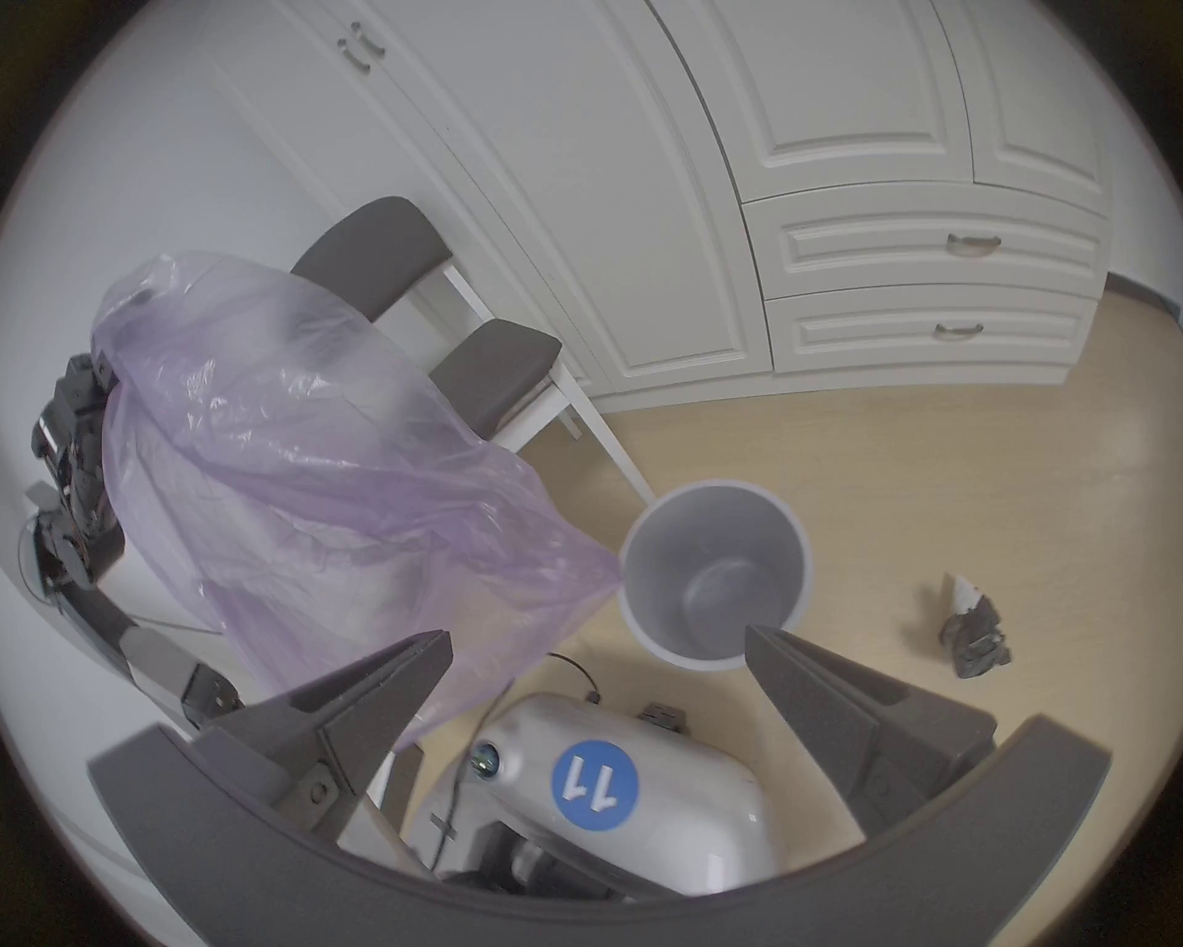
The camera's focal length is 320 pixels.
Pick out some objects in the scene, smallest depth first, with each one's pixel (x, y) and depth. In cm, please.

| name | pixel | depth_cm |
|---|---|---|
| gray chair | [506, 380] | 38.7 |
| gray trash can | [707, 561] | 53.1 |

